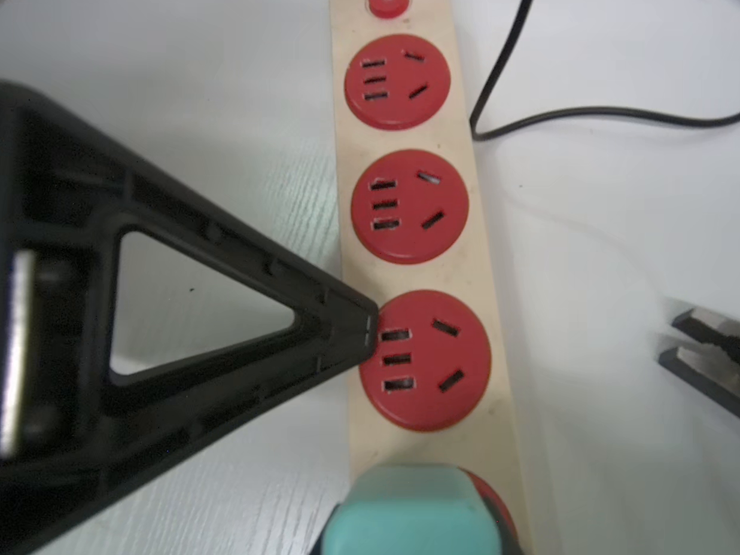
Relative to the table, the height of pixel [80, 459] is 81 millimeters.
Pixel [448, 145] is 27 millimeters above the table.
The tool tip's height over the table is 33 millimeters.
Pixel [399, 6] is 30 millimeters above the table.
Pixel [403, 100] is 30 millimeters above the table.
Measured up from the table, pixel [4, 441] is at 89 millimeters.
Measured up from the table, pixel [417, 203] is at 29 millimeters.
